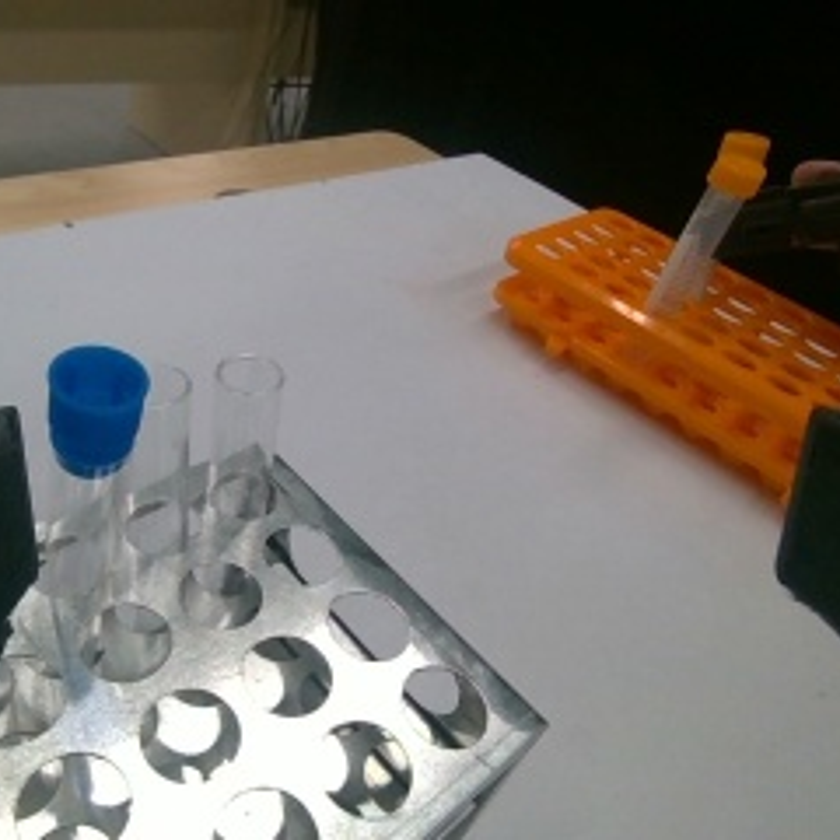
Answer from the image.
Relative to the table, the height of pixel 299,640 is 74 mm.
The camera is 211 mm above the table.
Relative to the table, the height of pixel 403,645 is 74 mm.
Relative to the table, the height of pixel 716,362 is 49 mm.
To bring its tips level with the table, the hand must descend 137 mm.
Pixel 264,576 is 73 mm above the table.
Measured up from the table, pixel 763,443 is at 23 mm.
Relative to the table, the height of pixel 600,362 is 17 mm.
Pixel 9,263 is 0 mm above the table.
